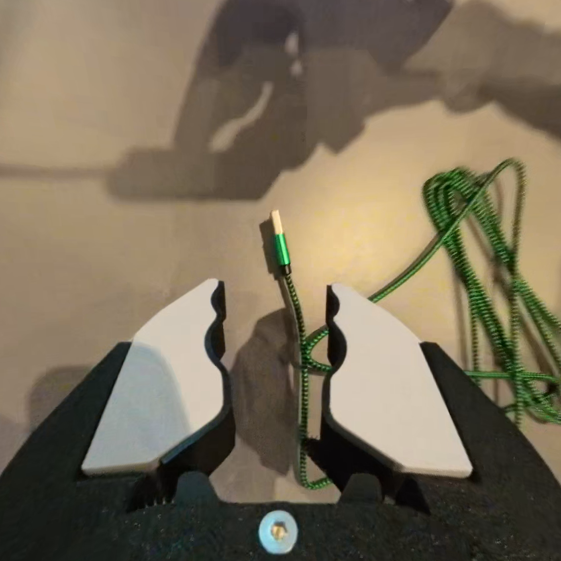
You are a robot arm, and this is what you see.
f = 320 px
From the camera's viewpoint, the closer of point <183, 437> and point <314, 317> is point <183, 437>.
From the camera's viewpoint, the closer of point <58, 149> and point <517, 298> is point <58, 149>.
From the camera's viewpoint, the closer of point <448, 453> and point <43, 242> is point <448, 453>.
